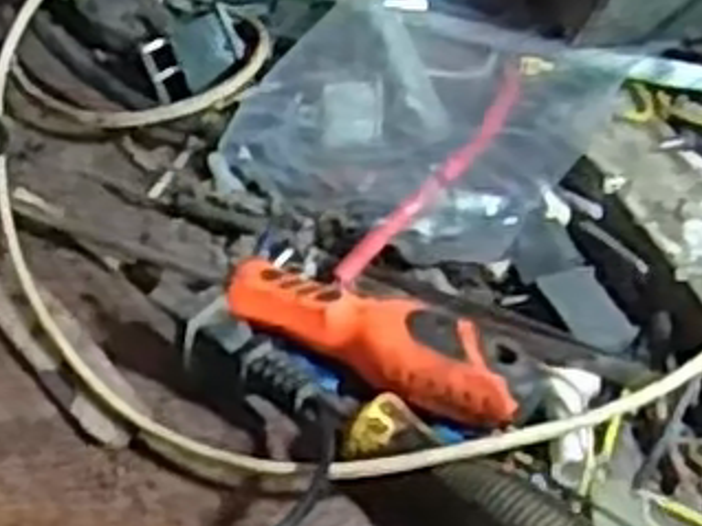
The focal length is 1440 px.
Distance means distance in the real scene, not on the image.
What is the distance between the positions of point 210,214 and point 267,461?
100 mm

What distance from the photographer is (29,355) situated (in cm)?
41.4

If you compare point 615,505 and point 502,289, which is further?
point 502,289

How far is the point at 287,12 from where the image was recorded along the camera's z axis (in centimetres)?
52.2

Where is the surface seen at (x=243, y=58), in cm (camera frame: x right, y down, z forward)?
(-3.7, -7.0, 49.1)

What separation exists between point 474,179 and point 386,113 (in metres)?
0.04

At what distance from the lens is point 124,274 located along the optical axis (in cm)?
44.2

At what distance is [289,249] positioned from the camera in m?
0.46

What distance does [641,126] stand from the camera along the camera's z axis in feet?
1.59

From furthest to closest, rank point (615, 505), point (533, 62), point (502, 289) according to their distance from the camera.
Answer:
1. point (533, 62)
2. point (502, 289)
3. point (615, 505)

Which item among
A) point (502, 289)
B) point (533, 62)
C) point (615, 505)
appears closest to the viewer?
point (615, 505)

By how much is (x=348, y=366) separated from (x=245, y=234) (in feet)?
0.22

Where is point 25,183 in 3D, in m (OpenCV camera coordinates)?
(-0.106, -0.026, 0.468)

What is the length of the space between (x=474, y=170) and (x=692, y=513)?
0.13 metres

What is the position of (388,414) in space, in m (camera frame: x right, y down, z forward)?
(0.010, 0.040, 0.385)

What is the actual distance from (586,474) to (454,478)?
0.04 metres

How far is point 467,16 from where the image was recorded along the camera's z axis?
51.5 centimetres

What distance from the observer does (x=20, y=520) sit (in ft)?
1.23

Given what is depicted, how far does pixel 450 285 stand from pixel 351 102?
0.07 meters

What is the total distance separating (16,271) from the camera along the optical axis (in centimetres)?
43.3

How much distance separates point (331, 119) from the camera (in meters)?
0.47

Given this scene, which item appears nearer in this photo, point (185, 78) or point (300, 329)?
point (300, 329)

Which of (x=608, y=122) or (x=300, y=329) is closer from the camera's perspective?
(x=300, y=329)
